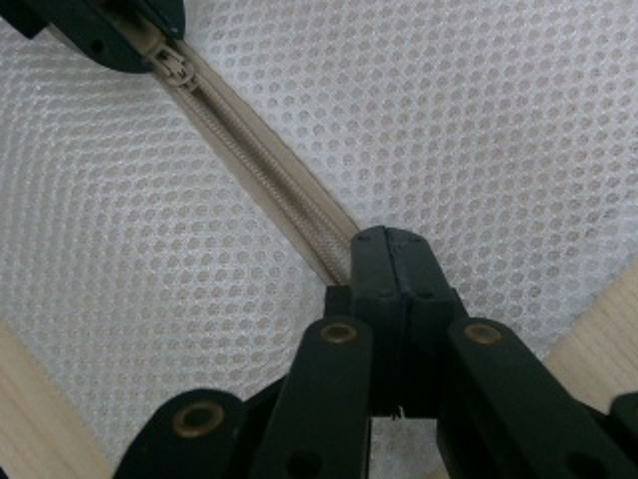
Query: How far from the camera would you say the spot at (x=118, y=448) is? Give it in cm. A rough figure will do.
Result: roughly 12 cm
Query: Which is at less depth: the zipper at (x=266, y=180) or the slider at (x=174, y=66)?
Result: the zipper
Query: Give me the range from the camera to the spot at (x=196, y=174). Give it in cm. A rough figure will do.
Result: roughly 12 cm
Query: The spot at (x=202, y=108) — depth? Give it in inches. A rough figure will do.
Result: roughly 5 in
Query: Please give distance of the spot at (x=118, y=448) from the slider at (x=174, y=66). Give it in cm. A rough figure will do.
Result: roughly 10 cm
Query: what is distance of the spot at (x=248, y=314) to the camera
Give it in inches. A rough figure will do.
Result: roughly 4 in
